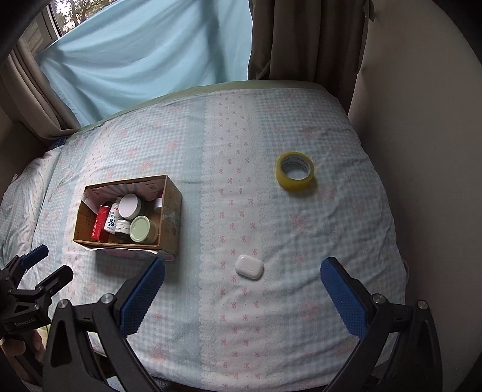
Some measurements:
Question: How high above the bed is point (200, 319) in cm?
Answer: 0.0 cm.

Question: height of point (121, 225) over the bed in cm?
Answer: 4.4 cm.

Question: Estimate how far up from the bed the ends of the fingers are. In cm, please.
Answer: 26.6 cm.

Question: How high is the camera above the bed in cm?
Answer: 39.9 cm.

